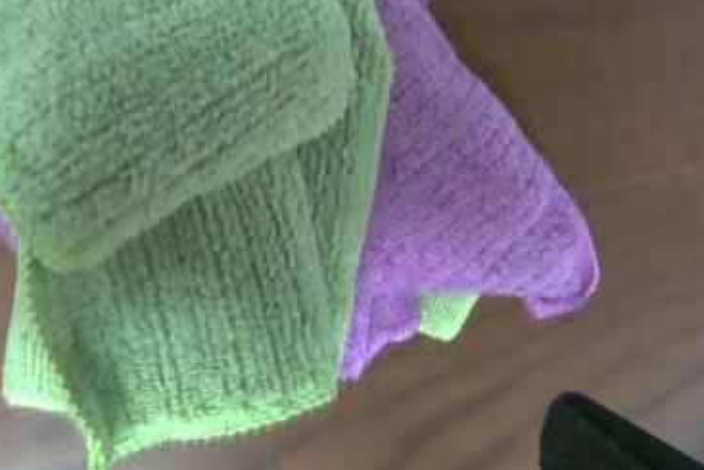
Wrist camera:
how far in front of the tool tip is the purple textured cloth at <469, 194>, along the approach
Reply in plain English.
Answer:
The approach depth from the fingertips to the purple textured cloth at <469, 194> is about 0.111 m.
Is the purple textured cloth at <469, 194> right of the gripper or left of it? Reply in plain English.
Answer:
The purple textured cloth at <469, 194> lies to the gripper's right.
